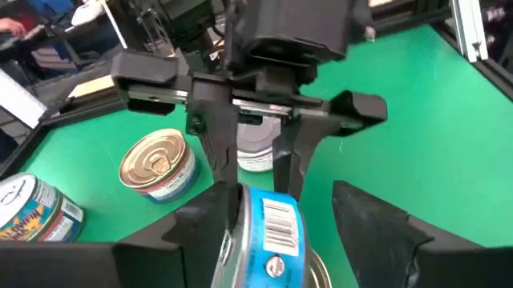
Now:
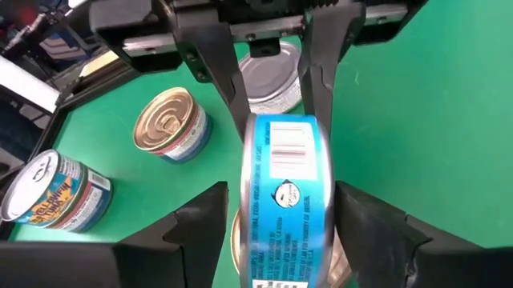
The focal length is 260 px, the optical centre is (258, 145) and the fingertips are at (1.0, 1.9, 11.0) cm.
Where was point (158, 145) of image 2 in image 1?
[144, 184]
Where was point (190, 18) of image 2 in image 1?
[205, 89]
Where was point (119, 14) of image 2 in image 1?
[142, 71]
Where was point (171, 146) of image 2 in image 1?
[157, 187]
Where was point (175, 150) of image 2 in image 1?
[160, 190]
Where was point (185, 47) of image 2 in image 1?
[194, 113]
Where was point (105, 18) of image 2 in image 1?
[127, 69]
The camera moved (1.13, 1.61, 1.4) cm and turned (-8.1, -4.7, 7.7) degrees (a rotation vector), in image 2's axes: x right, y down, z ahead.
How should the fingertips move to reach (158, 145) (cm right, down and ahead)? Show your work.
Match in image 1: (144, 184)
Lens distortion: small
With the camera's turn undone = (144, 184) rotated by (8.1, 4.7, -7.7) degrees = (173, 159)
Disparity in x = 173 - 158 = 15 px
Pixels from centre = 173 - 258 = -85 px
Depth = (focal length · move right - pixels from centre · move ahead) / disparity = (260 · 1.13 - (-85) · 1.4) / 15 = (293.8 - (-119)) / 15 = 412.8 / 15 = 27.5 cm
Right of the camera ≈ -10.7 cm
Down from the camera ≈ -0.1 cm
From the fingertips = (right, down, depth) - fingertips = (-10.7, -0.1, 27.5) - (1.0, 1.9, 11.0) = (-11.7, -2.0, 16.5) cm
If I closed now, would that point be between the fingertips? no
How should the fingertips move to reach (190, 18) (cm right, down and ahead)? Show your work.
Match in image 1: (205, 89)
Lens distortion: small
With the camera's turn undone = (205, 89) rotated by (8.1, 4.7, -7.7) degrees = (216, 57)
Disparity in y = 57 - 18 = 39 px
Pixels from centre = 57 - 145 = -88 px
Depth = (focal length · move down - pixels from centre · move ahead) / disparity = (260 · 1.61 - (-88) · 1.4) / 39 = (418.6 - (-123.2)) / 39 = 541.8 / 39 = 13.9 cm
Right of the camera = (x - centre x) · depth / focal length = (190 - 258) · 13.9 / 260 = -3.6 cm
Down from the camera = (y - centre y) · depth / focal length = (18 - 145) · 13.9 / 260 = -6.8 cm
From the fingertips = (right, down, depth) - fingertips = (-3.6, -6.8, 13.9) - (1.0, 1.9, 11.0) = (-4.6, -8.7, 2.9) cm
If I closed now, would that point be between the fingertips? no
